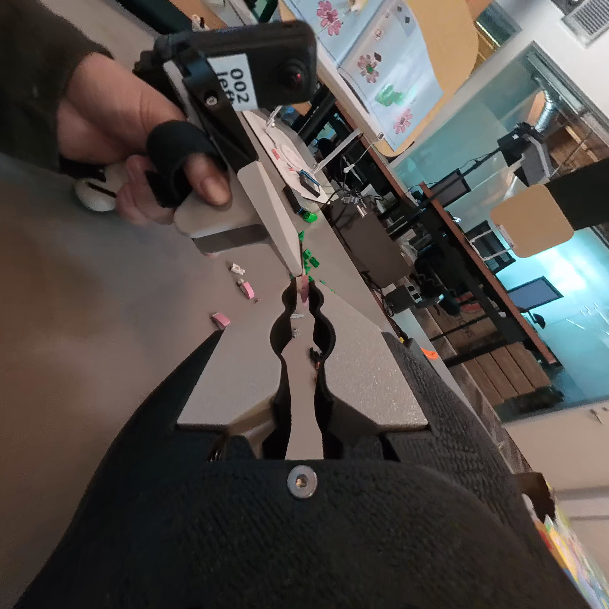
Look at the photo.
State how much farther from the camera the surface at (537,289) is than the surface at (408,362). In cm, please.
Approx. 191.0 centimetres

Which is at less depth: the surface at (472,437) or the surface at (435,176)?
The surface at (472,437)

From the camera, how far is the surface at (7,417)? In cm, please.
Approx. 11.2 centimetres

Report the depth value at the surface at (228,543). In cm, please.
Approx. 4.3 centimetres

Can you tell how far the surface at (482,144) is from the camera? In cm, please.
Approx. 322.8 centimetres

